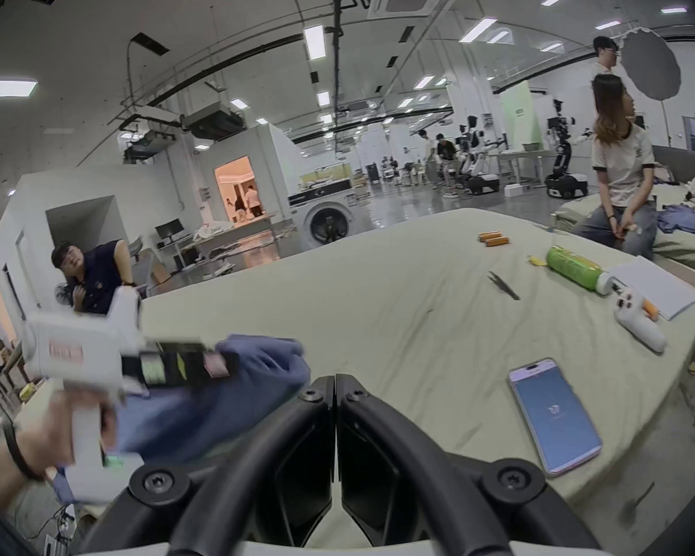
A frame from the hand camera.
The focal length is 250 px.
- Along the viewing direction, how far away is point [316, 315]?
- I'd estimate 0.582 meters.
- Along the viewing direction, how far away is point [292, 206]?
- I'd estimate 2.139 meters.
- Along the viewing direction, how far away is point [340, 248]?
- I'd estimate 1.067 meters.
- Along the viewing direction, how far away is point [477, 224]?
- I'd estimate 0.872 meters.
